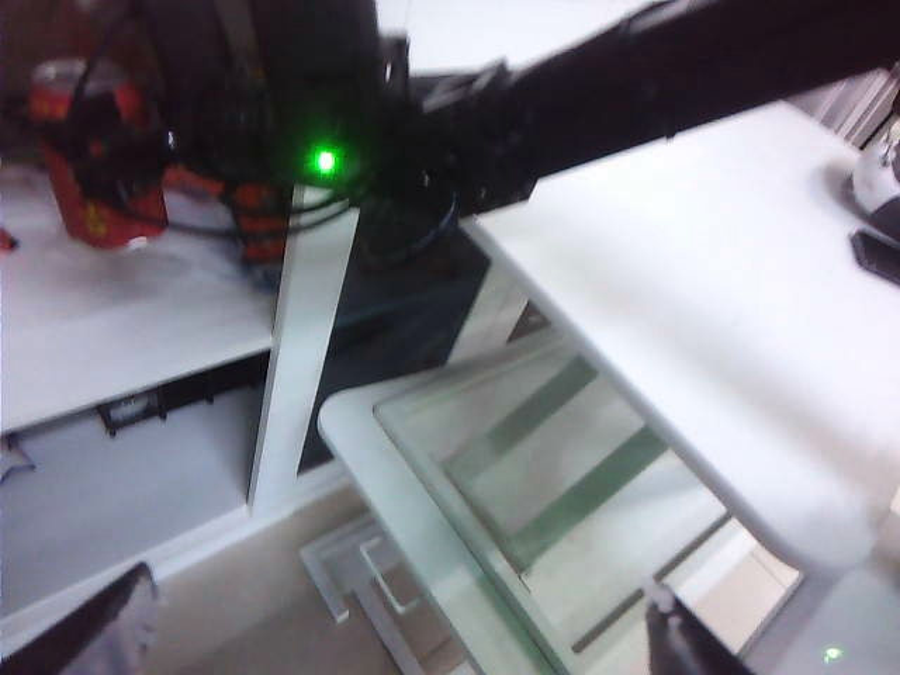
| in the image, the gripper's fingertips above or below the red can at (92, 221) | below |
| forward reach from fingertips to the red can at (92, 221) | 33 cm |
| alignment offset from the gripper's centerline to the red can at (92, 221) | left: 23 cm / down: 5 cm |
